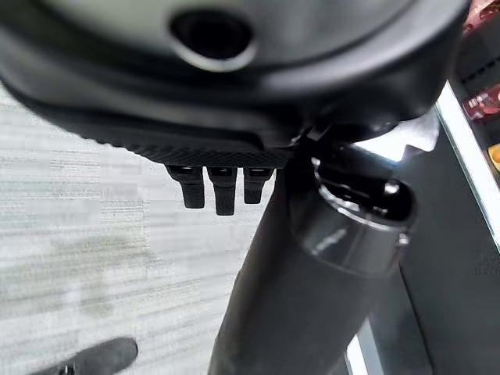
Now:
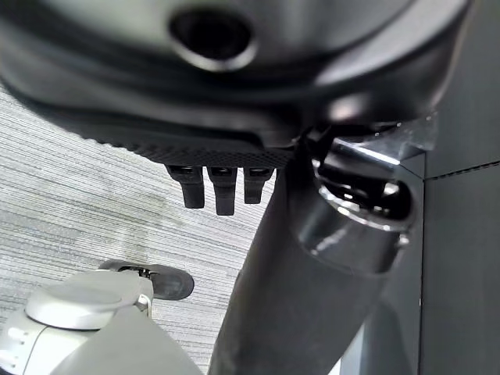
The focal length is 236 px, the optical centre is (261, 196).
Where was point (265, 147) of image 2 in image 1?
on the gripper
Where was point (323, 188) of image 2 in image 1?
moved
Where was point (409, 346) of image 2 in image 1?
[415, 281]
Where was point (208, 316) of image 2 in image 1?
hidden
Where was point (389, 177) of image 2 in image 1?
on the gripper
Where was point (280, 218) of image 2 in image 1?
on the gripper
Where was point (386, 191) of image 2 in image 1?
on the gripper
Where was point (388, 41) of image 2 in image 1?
on the gripper
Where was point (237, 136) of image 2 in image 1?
on the gripper
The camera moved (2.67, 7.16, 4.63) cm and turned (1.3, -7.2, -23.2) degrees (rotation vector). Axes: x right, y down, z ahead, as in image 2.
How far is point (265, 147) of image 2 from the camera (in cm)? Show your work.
Match in image 1: it moves with the camera, so can't triangulate
Estimated depth: about 7.4 cm
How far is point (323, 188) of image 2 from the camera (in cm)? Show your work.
Match in image 1: it moved, so can't triangulate
Estimated depth: about 7.8 cm
